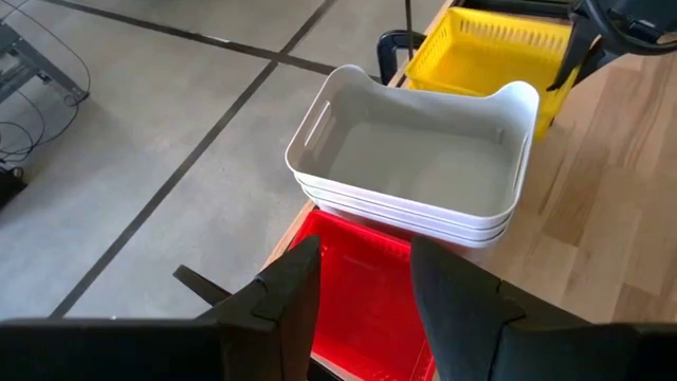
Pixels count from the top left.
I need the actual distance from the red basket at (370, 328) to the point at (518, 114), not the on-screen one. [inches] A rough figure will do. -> Just about 10 in.
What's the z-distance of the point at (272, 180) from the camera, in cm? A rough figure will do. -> Approximately 160 cm.
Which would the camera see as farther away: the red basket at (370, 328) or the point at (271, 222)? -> The point at (271, 222), by depth.
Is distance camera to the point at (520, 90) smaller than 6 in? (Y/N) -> N
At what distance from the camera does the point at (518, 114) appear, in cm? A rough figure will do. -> Approximately 32 cm.
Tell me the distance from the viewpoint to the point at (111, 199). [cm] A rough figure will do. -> Maybe 182 cm.
